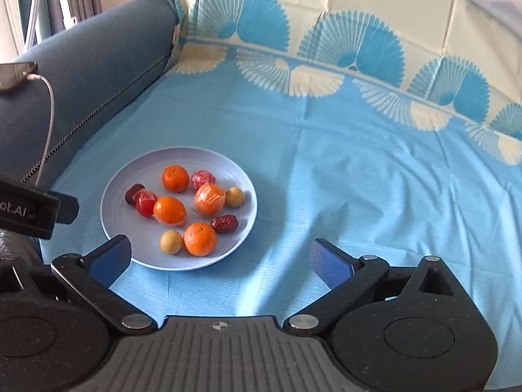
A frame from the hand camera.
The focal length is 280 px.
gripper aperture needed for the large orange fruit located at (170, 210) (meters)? 0.041
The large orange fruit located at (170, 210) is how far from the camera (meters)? 0.330
